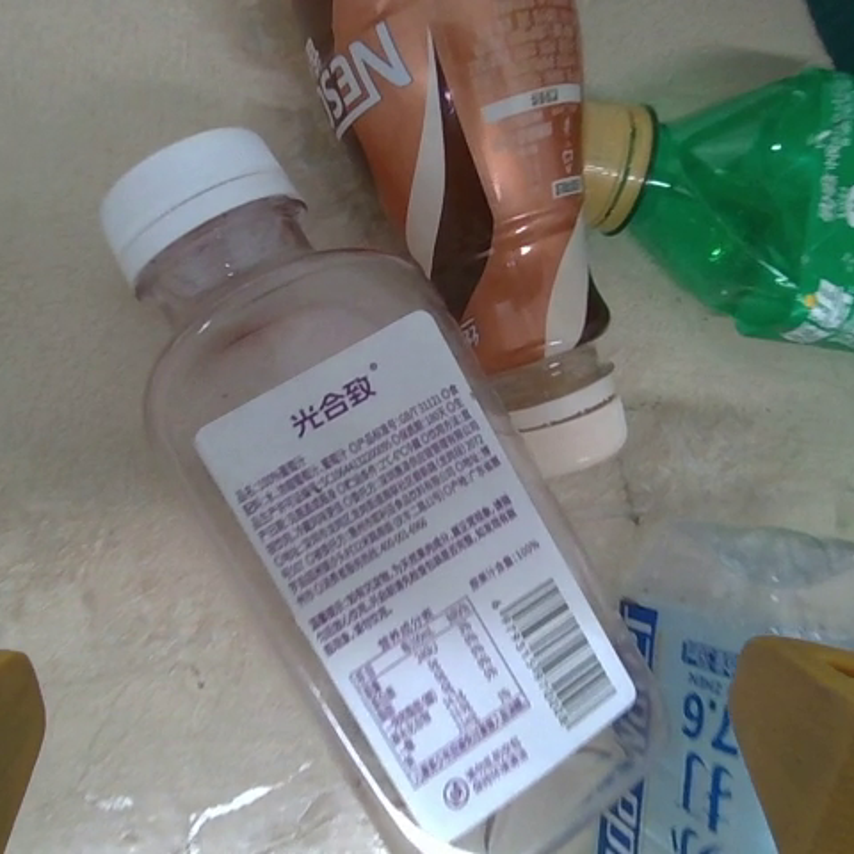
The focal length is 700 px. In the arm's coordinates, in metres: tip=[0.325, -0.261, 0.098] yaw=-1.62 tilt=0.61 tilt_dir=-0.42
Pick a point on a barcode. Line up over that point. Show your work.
Barcode: at (545, 627)
Going straight down, the gripper lands at: (328, 627)
Error right in the picture ≈ 0.043 m
Error up in the picture ≈ -0.002 m
Picture right, in the arm's axes = (cos(yaw), sin(yaw)) = (cos(-1.62), sin(-1.62)) = (-0.049, -0.999)
Picture up, in the arm's axes = (-sin(yaw), cos(yaw)) = (0.999, -0.049)
Move = error right * picture right + error up * picture up = 0.043 * (-0.049, -0.999) + (-0.002) * (0.999, -0.049) = (-0.004, -0.043) m
Goal = tip + move = (0.325, -0.261) + (-0.004, -0.043) = (0.321, -0.304) m
Length of the move = sqrt((-0.004)^2 + (-0.043)^2) = 0.043 m
Lined up to begin with (within 0.02 m)? 0.043 >= 0.02, so no
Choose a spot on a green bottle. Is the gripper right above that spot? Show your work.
Green bottle: at (790, 203)
Going straight down, the gripper lands at: (328, 627)
Error right in the picture ≈ 0.112 m
Error up in the picture ≈ 0.096 m
Picture right, in the arm's axes = (cos(yaw), sin(yaw)) = (cos(-1.62), sin(-1.62)) = (-0.049, -0.999)
Picture up, in the arm's axes = (-sin(yaw), cos(yaw)) = (0.999, -0.049)
Move = error right * picture right + error up * picture up = 0.112 * (-0.049, -0.999) + 0.096 * (0.999, -0.049) = (0.090, -0.117) m
Goal = tip + move = (0.325, -0.261) + (0.090, -0.117) = (0.415, -0.378) m
Length of the move = sqrt(0.090^2 + (-0.117)^2) = 0.148 m
Lined up (within 0.02 m)? 0.148 >= 0.02, so no
